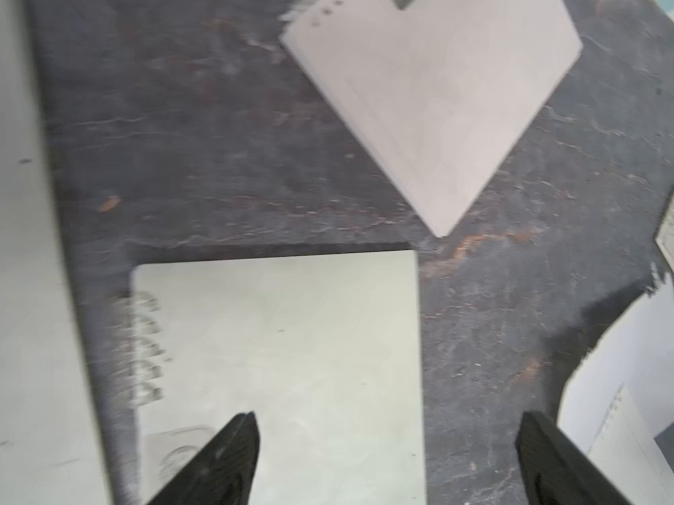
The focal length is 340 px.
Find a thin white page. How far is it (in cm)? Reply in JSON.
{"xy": [287, 339], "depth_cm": 18.7}
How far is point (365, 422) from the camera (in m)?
0.206
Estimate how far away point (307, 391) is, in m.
0.191
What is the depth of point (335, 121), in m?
0.200
